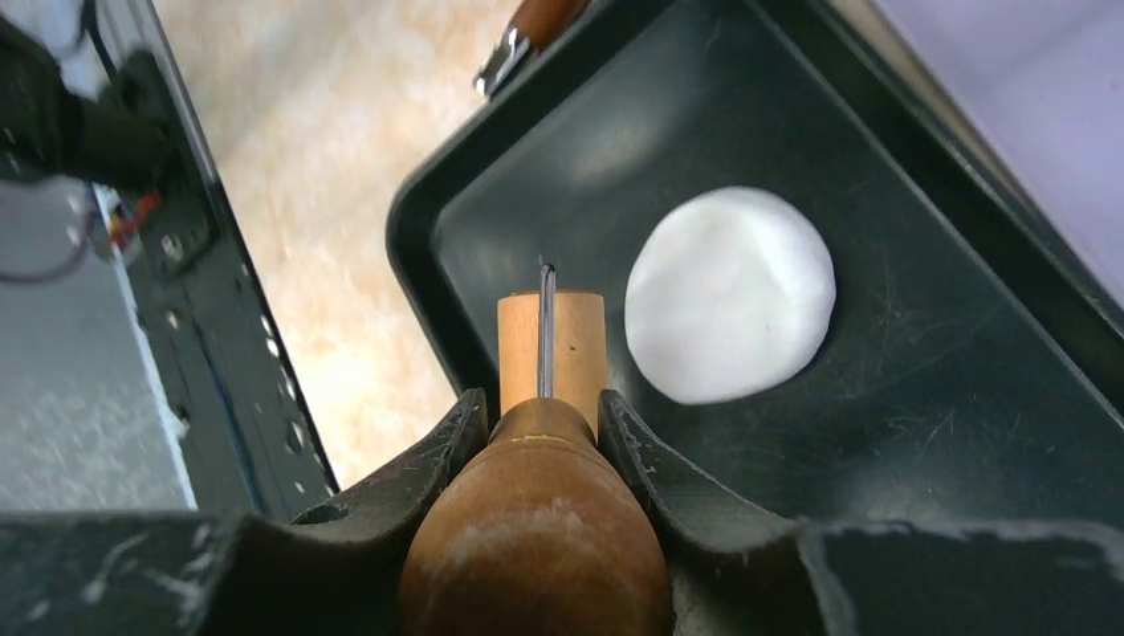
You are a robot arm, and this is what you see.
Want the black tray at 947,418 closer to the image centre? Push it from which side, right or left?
right

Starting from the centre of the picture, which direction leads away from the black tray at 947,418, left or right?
left

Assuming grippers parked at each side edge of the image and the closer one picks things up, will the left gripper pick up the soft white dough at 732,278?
no

